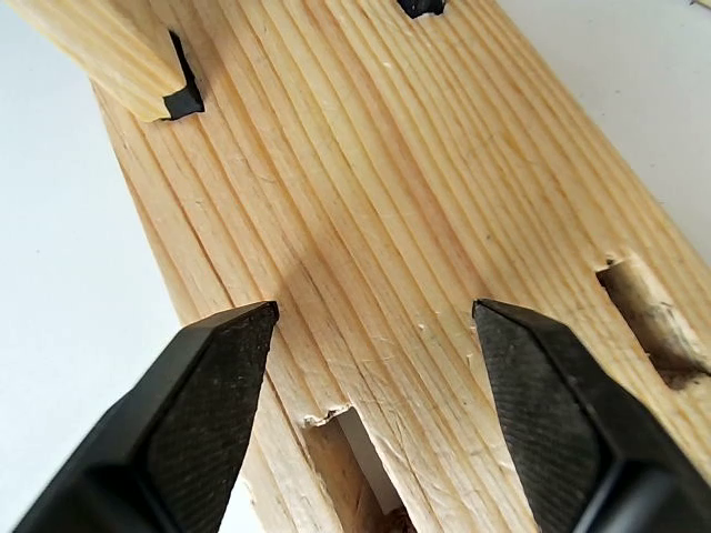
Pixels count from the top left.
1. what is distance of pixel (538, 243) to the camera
0.110m.
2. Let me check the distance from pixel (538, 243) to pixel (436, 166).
0.042m.
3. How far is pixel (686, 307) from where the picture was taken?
0.105m.
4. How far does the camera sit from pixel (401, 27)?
0.127m.
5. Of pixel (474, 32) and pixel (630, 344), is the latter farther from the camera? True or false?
False.
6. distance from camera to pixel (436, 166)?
0.115m.
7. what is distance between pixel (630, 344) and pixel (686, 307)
0.023m.
